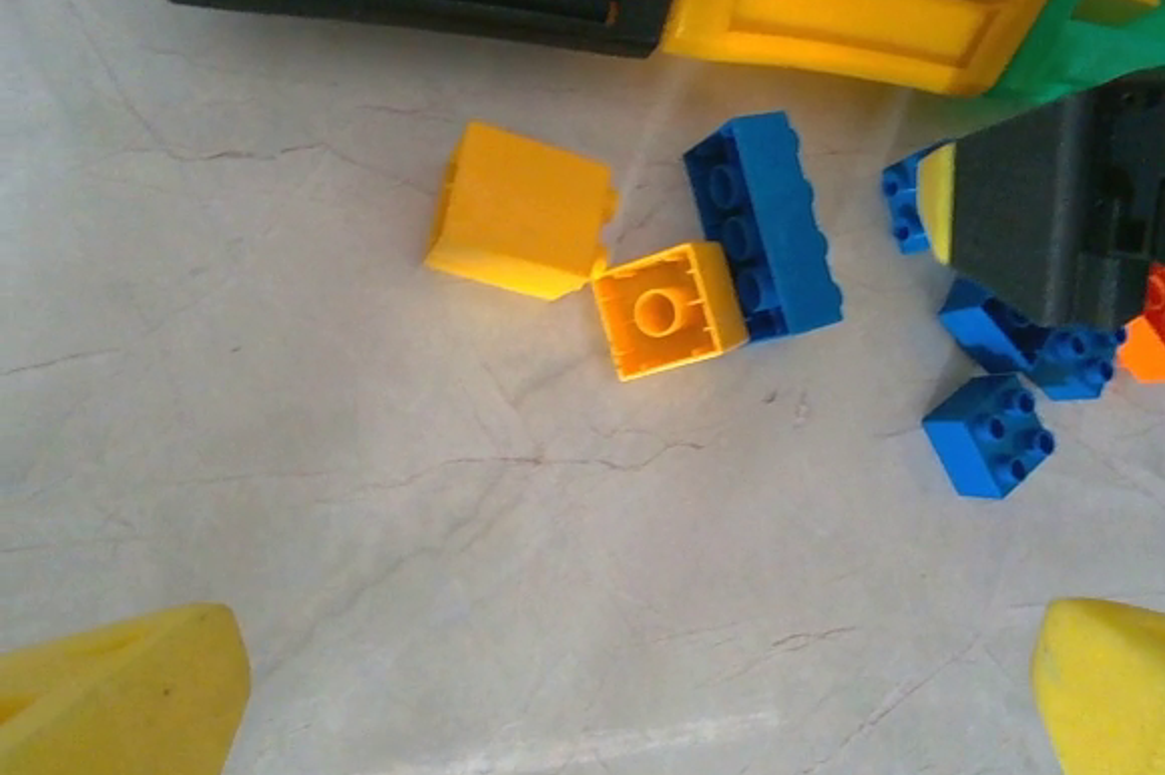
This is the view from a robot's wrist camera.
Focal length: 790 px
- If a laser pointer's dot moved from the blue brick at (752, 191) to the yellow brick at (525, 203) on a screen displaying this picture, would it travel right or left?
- left
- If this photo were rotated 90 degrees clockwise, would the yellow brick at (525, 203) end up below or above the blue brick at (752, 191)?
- above
